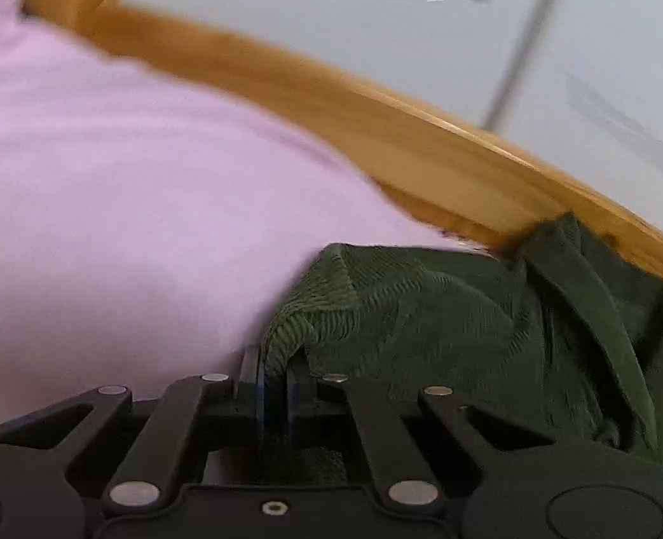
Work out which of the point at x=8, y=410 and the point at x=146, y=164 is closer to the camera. the point at x=8, y=410
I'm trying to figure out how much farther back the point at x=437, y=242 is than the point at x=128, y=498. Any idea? 22.6 cm
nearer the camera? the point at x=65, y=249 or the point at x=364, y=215 the point at x=65, y=249
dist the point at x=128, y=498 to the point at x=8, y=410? 6.9 cm
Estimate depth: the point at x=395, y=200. 29.9 cm
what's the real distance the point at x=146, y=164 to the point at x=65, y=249 5.3 cm
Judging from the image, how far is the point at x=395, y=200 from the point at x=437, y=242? 3.9 cm
